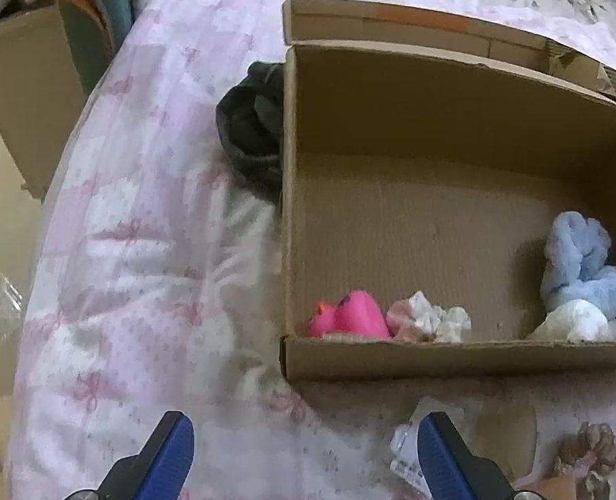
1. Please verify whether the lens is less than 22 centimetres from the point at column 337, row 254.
no
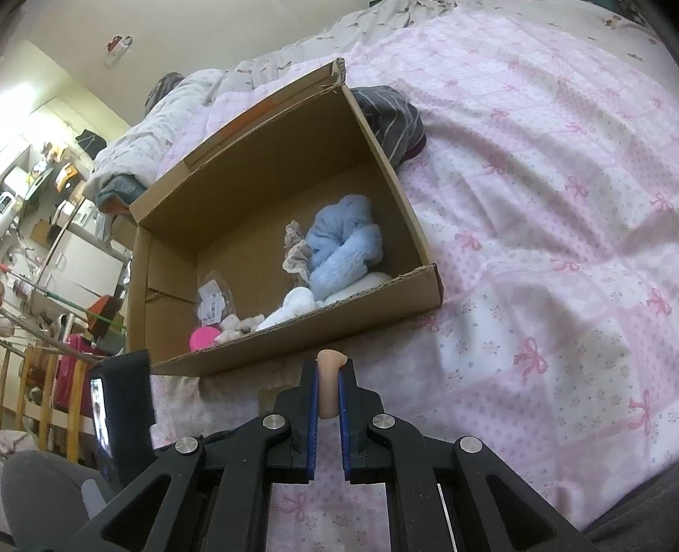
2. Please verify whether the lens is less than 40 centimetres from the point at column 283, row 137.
yes
